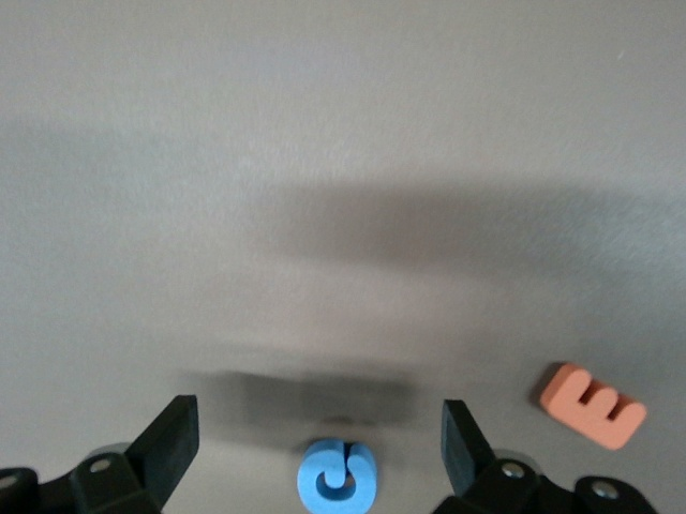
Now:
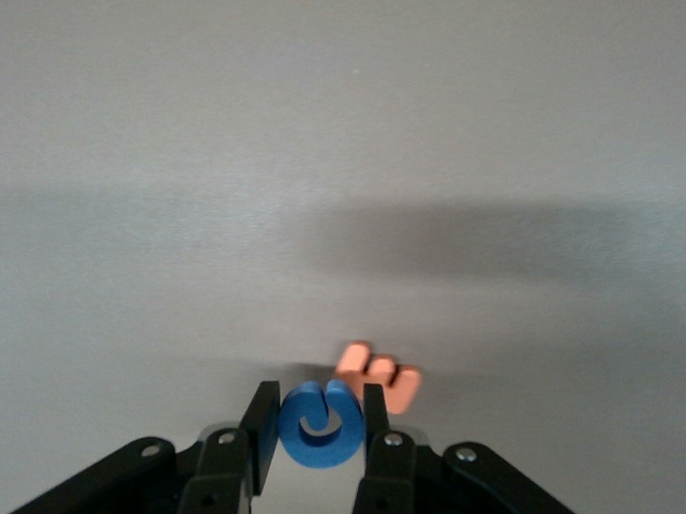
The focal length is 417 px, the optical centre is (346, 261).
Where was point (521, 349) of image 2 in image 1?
out of view
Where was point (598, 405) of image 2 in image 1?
out of view
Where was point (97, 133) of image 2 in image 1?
[292, 101]
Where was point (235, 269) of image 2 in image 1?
[438, 273]
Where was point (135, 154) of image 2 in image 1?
[337, 130]
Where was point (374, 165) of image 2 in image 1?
[620, 172]
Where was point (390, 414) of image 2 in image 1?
[590, 447]
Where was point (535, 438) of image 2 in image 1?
out of view
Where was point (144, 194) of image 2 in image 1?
[341, 178]
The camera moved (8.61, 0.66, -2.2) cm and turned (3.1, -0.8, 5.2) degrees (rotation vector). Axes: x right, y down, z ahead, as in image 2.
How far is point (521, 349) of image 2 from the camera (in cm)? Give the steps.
In image 1: out of view, so can't triangulate
Depth by eye ≈ 17.2 cm
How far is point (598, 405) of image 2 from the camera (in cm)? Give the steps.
In image 1: out of view, so can't triangulate
Depth by eye ≈ 17.1 cm
